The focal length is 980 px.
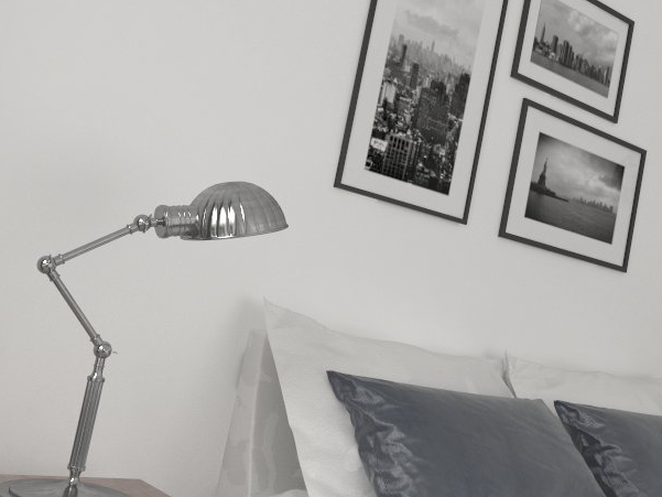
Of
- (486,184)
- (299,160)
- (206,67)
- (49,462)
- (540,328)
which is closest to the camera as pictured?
(49,462)

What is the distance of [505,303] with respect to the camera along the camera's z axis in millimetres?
3317

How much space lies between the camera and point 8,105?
90.5 inches

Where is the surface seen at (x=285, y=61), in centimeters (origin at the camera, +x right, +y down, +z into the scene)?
(-12, -52, 273)

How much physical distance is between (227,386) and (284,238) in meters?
0.43

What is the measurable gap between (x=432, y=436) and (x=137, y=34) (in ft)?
4.03

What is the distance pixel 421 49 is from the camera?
300 cm

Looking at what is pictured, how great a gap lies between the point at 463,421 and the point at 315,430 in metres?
0.37

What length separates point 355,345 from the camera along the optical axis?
264cm

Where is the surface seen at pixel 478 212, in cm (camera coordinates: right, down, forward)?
(49, -12, 321)

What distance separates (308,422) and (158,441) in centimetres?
43

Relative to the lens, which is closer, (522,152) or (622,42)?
(522,152)

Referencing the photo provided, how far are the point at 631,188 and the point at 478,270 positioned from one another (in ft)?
2.82

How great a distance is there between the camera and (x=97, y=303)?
96.9 inches

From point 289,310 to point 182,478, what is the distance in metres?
0.52

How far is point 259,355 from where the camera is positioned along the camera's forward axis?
2.65 m

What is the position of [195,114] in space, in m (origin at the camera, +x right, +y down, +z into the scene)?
(-0.35, -0.35, 2.58)

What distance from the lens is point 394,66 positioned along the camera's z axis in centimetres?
295

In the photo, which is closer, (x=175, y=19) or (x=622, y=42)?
(x=175, y=19)

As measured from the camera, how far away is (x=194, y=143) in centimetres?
258

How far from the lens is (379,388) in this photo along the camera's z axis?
2.45 m

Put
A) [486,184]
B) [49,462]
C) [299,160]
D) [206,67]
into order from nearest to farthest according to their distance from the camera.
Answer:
[49,462] < [206,67] < [299,160] < [486,184]
